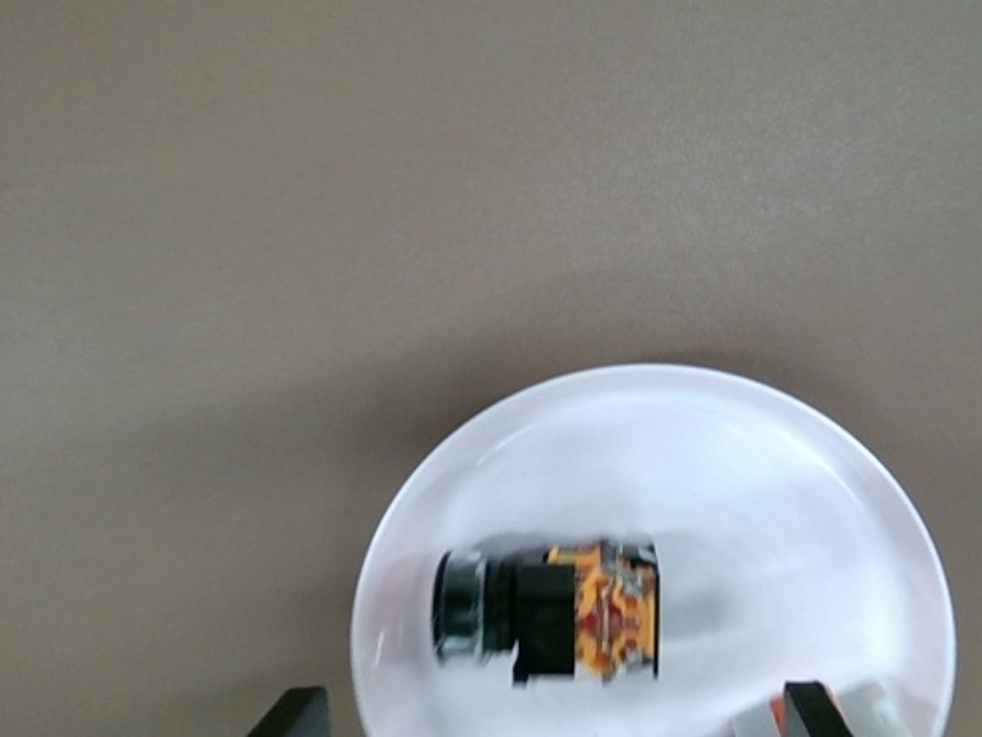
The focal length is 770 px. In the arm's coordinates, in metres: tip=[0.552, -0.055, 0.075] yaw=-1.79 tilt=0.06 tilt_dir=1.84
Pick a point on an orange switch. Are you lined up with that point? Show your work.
Orange switch: pixel (553, 616)
Spot straight below the gripper: (580, 588)
Error right in the image ≈ -0.007 m
Error up in the image ≈ -0.008 m
Image right, in the arm's axes = (cos(yaw), sin(yaw)) = (cos(-1.79), sin(-1.79)) = (-0.217, -0.976)
Image up, in the arm's axes = (-sin(yaw), cos(yaw)) = (0.976, -0.217)
Move = error right * image right + error up * image up = -0.007 * (-0.217, -0.976) + (-0.008) * (0.976, -0.217) = (-0.006, 0.009) m
Goal = tip + move = (0.552, -0.055) + (-0.006, 0.009) = (0.546, -0.046) m
Distance to move = sqrt((-0.006)^2 + 0.009^2) = 0.011 m
Lined up (within 0.02 m)? 0.011 < 0.02, so yes
